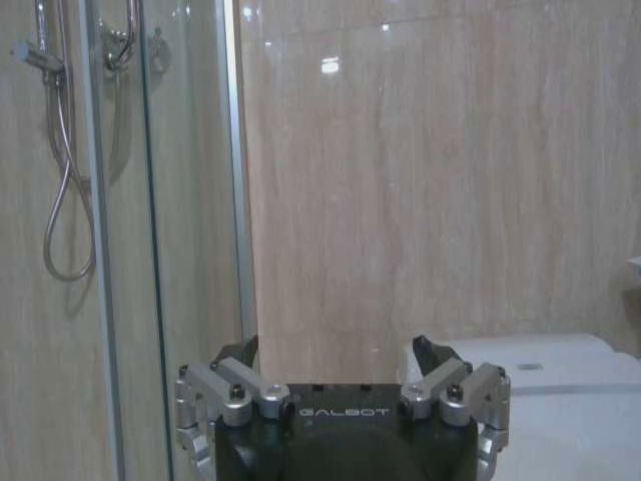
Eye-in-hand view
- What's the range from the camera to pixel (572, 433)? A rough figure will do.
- 0.49 metres
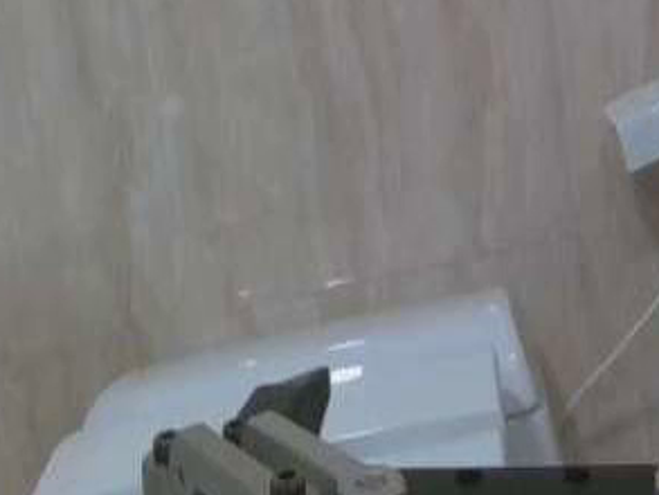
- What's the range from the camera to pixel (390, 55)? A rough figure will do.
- 0.76 metres
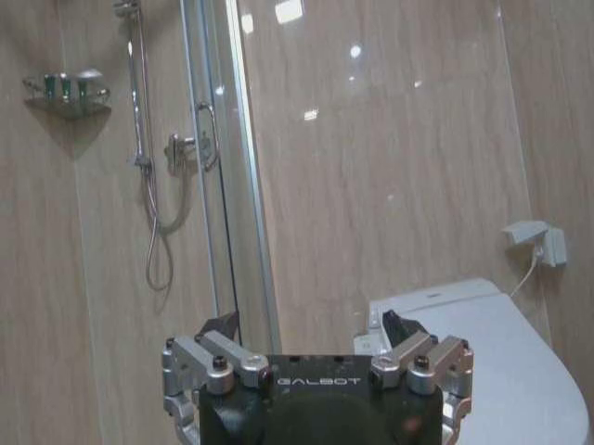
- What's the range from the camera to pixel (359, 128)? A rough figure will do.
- 1.30 metres
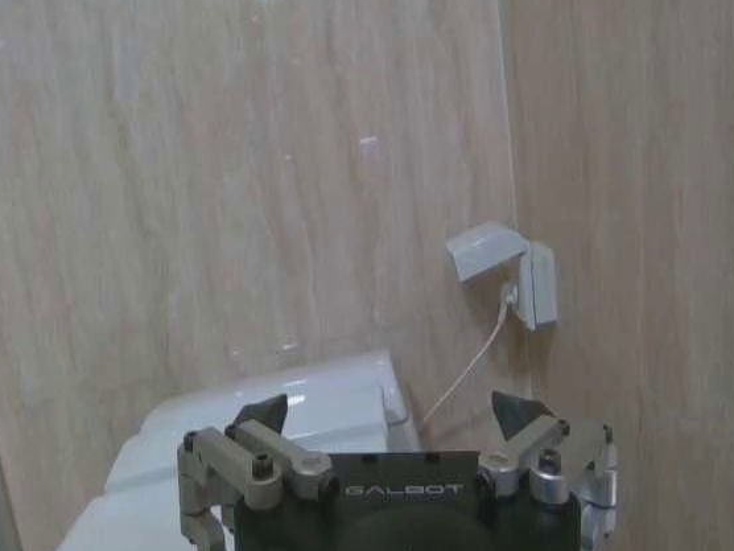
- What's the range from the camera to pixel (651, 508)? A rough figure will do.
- 0.48 metres
